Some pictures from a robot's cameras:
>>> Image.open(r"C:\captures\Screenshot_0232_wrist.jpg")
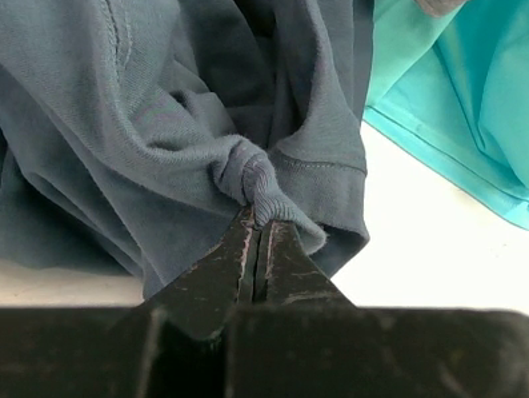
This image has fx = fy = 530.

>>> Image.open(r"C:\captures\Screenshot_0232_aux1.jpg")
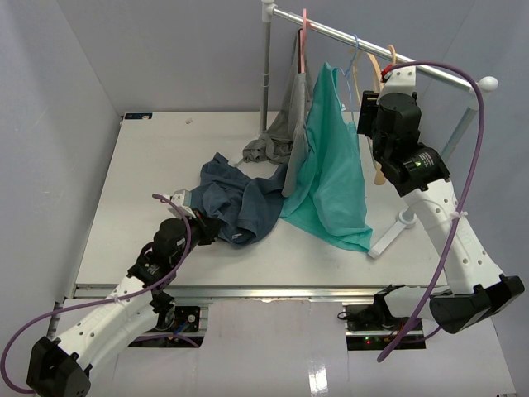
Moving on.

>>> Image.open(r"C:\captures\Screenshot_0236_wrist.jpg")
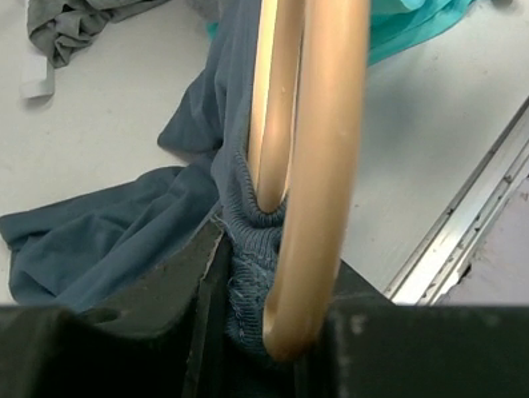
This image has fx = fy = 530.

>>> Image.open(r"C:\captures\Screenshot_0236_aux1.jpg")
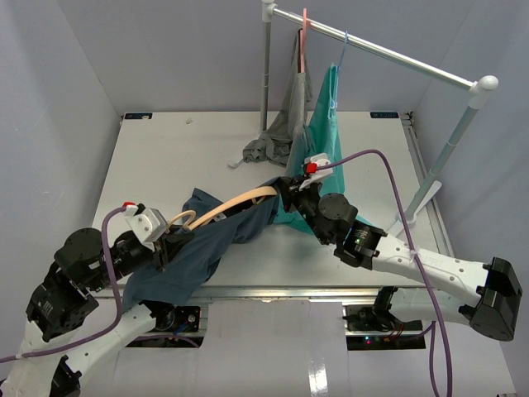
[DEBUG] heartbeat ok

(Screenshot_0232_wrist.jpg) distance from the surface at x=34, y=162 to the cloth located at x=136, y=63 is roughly 6.0 centimeters
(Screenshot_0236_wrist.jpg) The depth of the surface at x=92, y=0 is 60.8 centimeters.
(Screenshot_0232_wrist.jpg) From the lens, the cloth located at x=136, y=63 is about 15.6 centimeters away.
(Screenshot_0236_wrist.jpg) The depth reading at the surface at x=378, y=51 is 57.9 centimeters.
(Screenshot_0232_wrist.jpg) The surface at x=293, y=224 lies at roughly 13.8 centimeters from the camera.
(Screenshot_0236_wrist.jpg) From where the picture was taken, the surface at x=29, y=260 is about 49.0 centimeters away.
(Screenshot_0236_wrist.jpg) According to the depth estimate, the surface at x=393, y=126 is 54.3 centimeters from the camera.
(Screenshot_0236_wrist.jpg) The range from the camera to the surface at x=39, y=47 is 59.0 centimeters.
